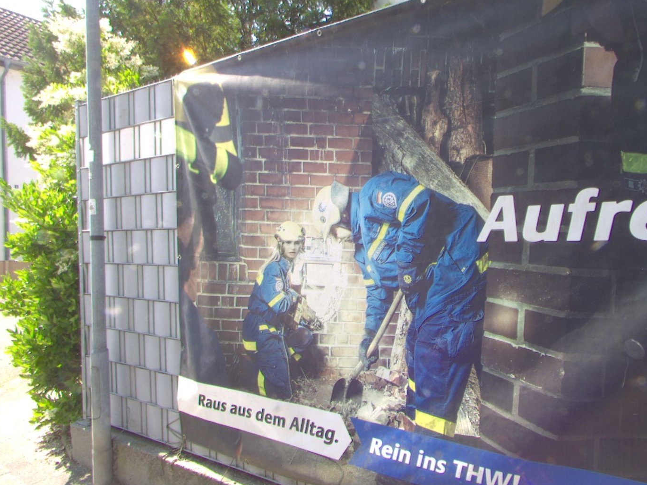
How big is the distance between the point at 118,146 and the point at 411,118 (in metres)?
1.98

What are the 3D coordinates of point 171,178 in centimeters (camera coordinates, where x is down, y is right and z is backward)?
(-35, -85, -265)

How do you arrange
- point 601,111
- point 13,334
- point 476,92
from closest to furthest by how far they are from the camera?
point 601,111 < point 476,92 < point 13,334

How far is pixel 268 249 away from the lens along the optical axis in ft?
7.34

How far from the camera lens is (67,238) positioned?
354 cm

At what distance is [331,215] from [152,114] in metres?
1.36

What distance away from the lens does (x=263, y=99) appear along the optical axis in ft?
7.18

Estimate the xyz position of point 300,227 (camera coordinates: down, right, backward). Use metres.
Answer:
(-0.07, -0.10, -2.16)

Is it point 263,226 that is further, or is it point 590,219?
point 263,226

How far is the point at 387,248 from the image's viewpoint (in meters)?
1.84

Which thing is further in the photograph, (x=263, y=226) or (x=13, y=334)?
(x=13, y=334)

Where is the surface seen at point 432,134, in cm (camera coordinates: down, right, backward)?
(-37, 39, -165)

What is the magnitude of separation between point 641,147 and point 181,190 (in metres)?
2.10

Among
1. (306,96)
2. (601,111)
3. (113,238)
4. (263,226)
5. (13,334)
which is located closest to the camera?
(601,111)

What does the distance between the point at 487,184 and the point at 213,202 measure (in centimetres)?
144

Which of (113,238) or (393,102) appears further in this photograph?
(113,238)

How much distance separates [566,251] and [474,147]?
44 centimetres

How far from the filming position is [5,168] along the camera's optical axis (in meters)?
13.8

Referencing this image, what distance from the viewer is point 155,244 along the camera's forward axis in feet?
9.03

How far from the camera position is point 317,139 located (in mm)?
2070

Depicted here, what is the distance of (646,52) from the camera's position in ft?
4.47

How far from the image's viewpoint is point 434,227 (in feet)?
5.54

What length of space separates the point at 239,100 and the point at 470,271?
1.40 meters
